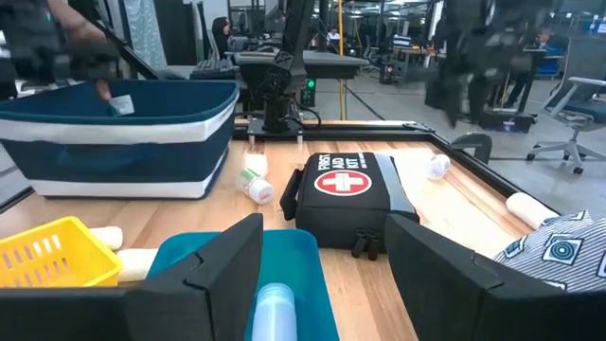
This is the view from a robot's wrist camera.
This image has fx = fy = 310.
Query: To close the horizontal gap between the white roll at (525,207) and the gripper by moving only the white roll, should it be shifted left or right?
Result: Left
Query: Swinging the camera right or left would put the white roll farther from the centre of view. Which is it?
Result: Left
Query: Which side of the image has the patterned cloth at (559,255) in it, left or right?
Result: Right
